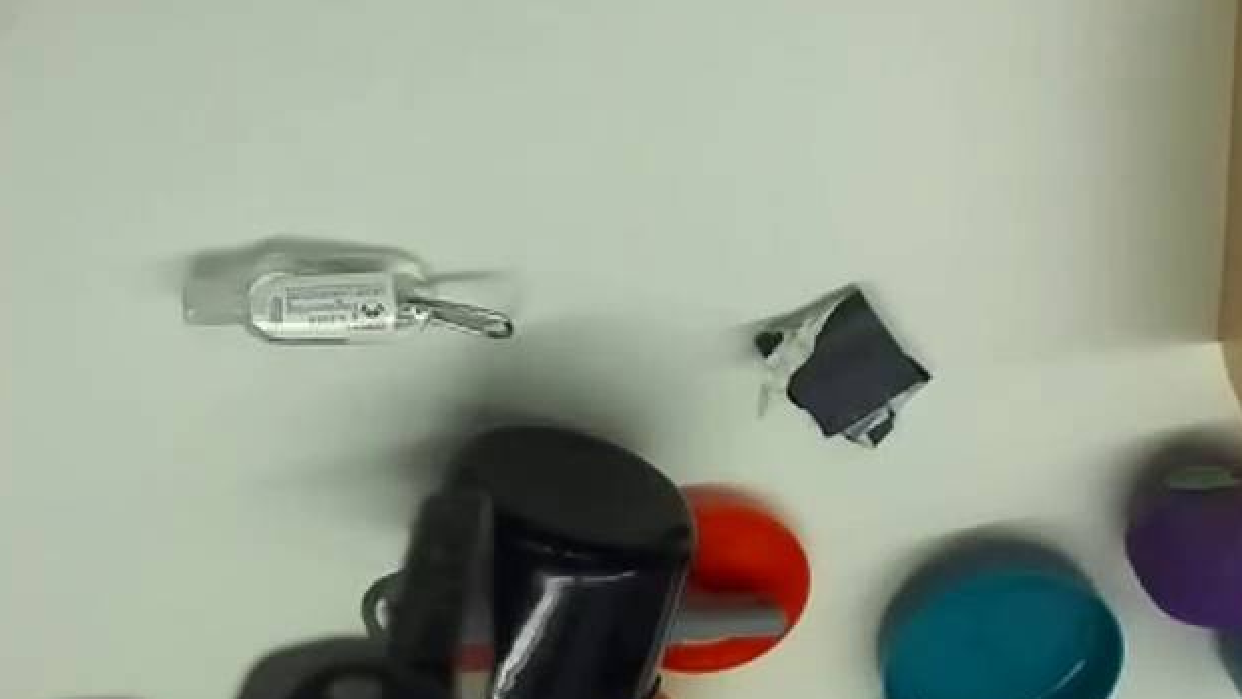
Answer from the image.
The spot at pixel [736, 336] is 0 cm above the table.
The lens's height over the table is 56 cm.
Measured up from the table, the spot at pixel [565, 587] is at 10 cm.
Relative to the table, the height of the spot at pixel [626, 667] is 9 cm.
